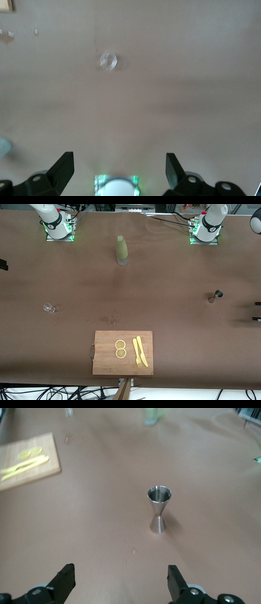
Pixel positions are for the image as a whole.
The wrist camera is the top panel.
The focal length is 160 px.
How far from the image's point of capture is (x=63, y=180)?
0.421 feet

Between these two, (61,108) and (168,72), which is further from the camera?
(61,108)

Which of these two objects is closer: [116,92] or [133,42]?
[133,42]

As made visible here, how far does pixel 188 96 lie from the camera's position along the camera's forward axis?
1.880ft

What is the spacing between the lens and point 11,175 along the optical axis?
677mm

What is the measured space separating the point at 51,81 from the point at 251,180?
37.85 inches

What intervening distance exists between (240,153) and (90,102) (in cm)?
66.3

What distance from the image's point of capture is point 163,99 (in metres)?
0.575

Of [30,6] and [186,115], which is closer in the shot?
[30,6]

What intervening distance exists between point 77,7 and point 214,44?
444 mm

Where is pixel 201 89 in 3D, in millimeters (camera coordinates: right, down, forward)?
(254, -33, 565)

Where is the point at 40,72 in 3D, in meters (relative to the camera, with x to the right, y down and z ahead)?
(-0.308, -0.088, 0.529)

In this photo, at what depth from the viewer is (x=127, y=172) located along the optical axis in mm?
690

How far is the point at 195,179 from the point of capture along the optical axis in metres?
0.103

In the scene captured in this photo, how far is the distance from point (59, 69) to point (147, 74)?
29.6cm

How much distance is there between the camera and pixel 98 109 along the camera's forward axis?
0.582 m

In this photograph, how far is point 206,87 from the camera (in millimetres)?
564

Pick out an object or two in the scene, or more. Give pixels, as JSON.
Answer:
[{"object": "tiny clear glass cup", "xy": [108, 61]}]
